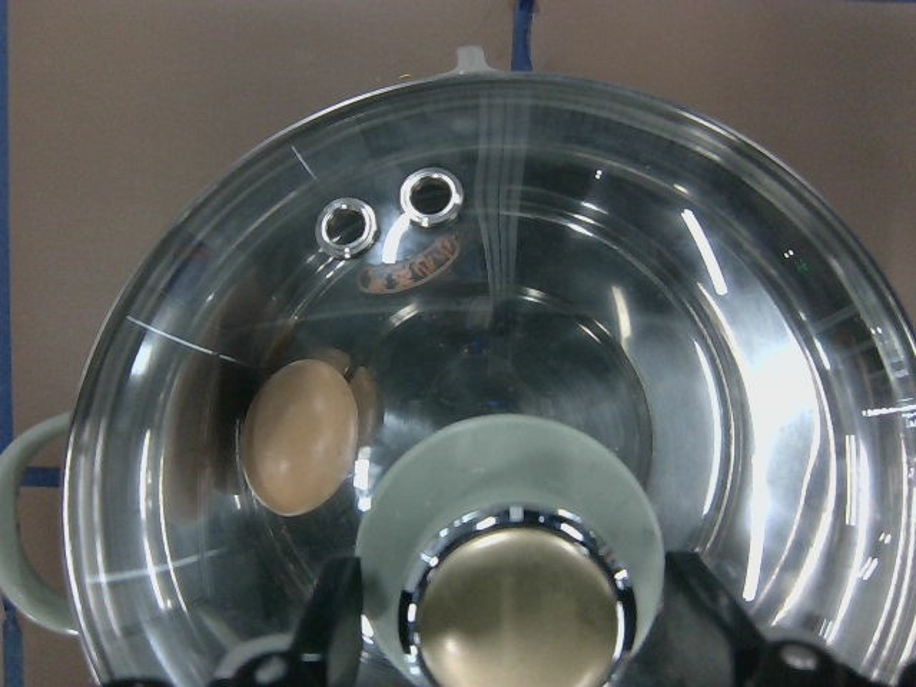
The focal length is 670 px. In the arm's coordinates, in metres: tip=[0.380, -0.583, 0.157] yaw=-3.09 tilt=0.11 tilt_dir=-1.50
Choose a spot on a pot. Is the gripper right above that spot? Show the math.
Pot: pixel (501, 339)
Going straight down, the gripper lands at: (509, 583)
Gap right in the image ~ 0.005 m
Gap up in the image ~ 0.059 m
Image right, in the arm's axes = (cos(yaw), sin(yaw)) = (cos(-3.09), sin(-3.09)) = (-0.999, -0.052)
Image up, in the arm's axes = (-sin(yaw), cos(yaw)) = (0.052, -0.999)
Move = gap right * image right + gap up * image up = 0.005 * (-0.999, -0.052) + 0.059 * (0.052, -0.999) = (-0.002, -0.059) m
Target = tip + move = (0.380, -0.583) + (-0.002, -0.059) = (0.378, -0.642) m
Distance to move = sqrt((-0.002)**2 + (-0.059)**2) = 0.059 m
Lined up (within 0.02 m)? 0.059 >= 0.02, so no
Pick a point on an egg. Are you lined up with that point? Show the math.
Egg: pixel (301, 430)
Going straight down, the gripper lands at: (509, 583)
Gap right in the image ~ -0.071 m
Gap up in the image ~ 0.028 m
Image right, in the arm's axes = (cos(yaw), sin(yaw)) = (cos(-3.09), sin(-3.09)) = (-0.999, -0.052)
Image up, in the arm's axes = (-sin(yaw), cos(yaw)) = (0.052, -0.999)
Move = gap right * image right + gap up * image up = -0.071 * (-0.999, -0.052) + 0.028 * (0.052, -0.999) = (0.072, -0.024) m
Target = tip + move = (0.380, -0.583) + (0.072, -0.024) = (0.452, -0.607) m
Distance to move = sqrt(0.072**2 + (-0.024)**2) = 0.076 m
Lined up (within 0.02 m)? 0.076 >= 0.02, so no
